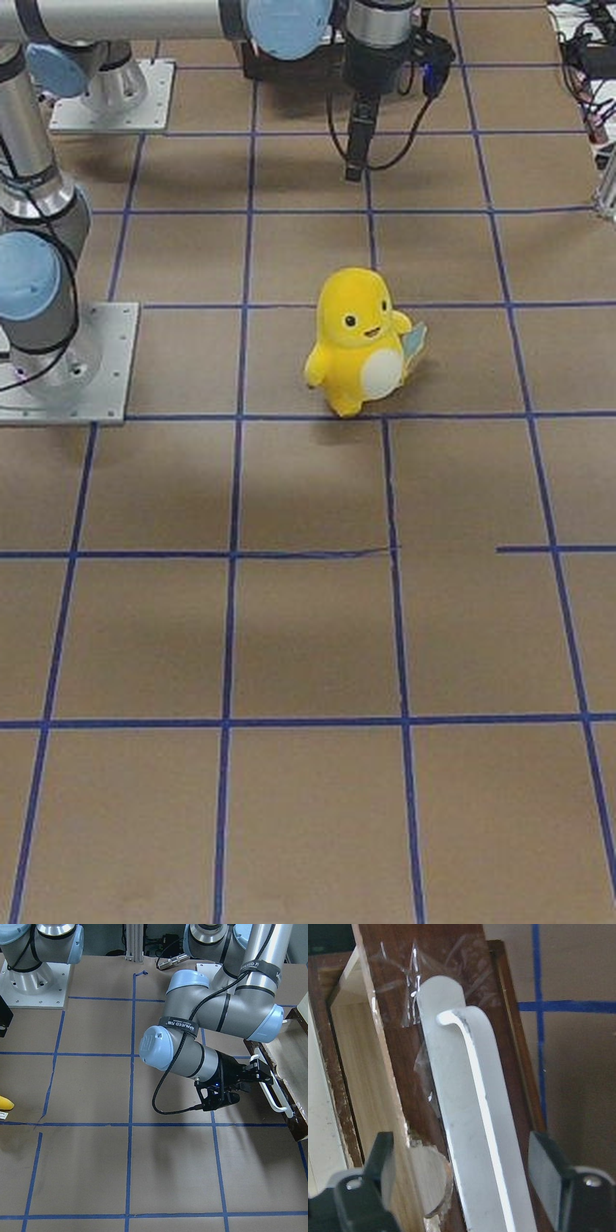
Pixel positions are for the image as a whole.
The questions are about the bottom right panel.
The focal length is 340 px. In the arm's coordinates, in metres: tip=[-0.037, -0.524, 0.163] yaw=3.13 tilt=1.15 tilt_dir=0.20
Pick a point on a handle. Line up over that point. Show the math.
Handle: pixel (479, 1126)
Where the gripper would land: (461, 1142)
Offset right in the picture ≈ 0.005 m
Offset up in the picture ≈ 0.009 m
Picture right, in the arm's axes = (cos(yaw), sin(yaw)) = (cos(3.13), sin(3.13)) = (-1.000, 0.012)
Picture up, in the arm's axes = (-sin(yaw), cos(yaw)) = (-0.012, -1.000)
Move = offset right × picture right + offset up × picture up = 0.005 × (-1.000, 0.012) + 0.009 × (-0.012, -1.000) = (-0.005, -0.009) m
New position = tip + move = (-0.037, -0.524) + (-0.005, -0.009) = (-0.042, -0.533) m
Length of the move = √((-0.005)² + (-0.009)²) = 0.010 m
Lined up already (within 0.02 m)? 0.010 < 0.02, so yes
